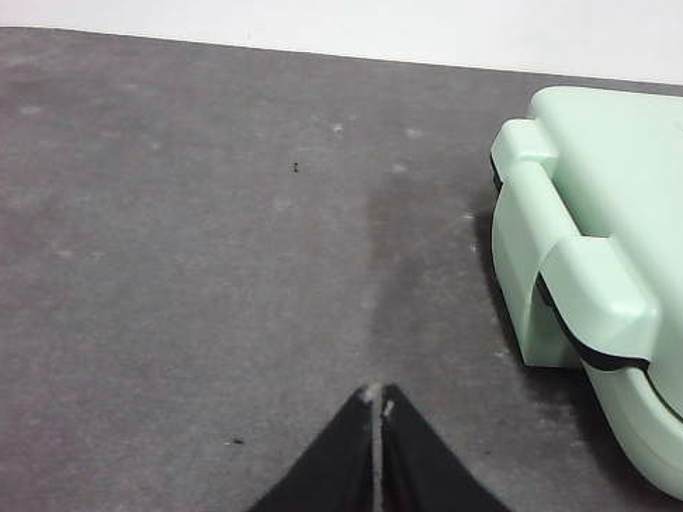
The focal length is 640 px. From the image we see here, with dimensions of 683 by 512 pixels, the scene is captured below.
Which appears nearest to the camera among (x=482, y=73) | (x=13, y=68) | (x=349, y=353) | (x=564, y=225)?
(x=564, y=225)

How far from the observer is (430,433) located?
9.9cm

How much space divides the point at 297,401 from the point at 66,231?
18.2 centimetres

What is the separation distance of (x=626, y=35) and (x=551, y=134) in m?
0.430

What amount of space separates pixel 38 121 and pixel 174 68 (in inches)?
6.36

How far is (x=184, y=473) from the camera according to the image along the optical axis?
243 mm

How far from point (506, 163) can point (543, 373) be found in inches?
4.46

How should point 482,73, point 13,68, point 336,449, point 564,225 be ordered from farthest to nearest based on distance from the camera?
point 482,73 > point 13,68 > point 564,225 > point 336,449

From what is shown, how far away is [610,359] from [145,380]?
0.619ft

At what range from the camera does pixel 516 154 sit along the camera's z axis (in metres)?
0.326

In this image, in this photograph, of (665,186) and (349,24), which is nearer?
(665,186)

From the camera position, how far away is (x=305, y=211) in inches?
16.02

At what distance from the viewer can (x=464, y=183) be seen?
1.496 ft

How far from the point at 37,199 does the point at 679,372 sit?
359mm

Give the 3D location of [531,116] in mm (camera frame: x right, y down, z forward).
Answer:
(111, -82, 367)

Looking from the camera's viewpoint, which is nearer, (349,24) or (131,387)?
(131,387)

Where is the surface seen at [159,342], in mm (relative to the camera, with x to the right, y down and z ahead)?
(-83, 40, 299)

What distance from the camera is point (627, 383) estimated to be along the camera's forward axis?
22.3 centimetres

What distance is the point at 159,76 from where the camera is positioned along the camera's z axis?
589 millimetres

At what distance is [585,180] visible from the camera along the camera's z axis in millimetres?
286

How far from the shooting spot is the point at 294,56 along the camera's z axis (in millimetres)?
673

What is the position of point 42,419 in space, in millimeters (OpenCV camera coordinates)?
(-117, 64, 259)
